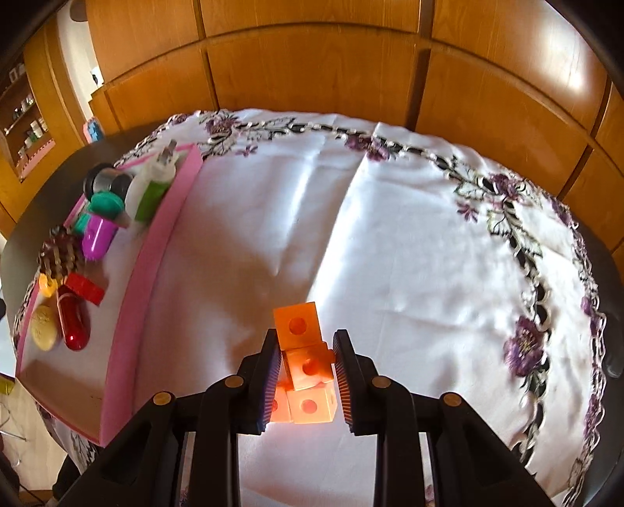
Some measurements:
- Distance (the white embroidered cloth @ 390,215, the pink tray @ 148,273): 210 millimeters
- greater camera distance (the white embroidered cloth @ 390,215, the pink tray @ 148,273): the white embroidered cloth
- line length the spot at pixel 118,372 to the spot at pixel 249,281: 115 millimeters
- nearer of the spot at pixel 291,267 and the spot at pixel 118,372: the spot at pixel 118,372
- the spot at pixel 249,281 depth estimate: 170 millimeters
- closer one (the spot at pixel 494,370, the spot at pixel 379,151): the spot at pixel 494,370
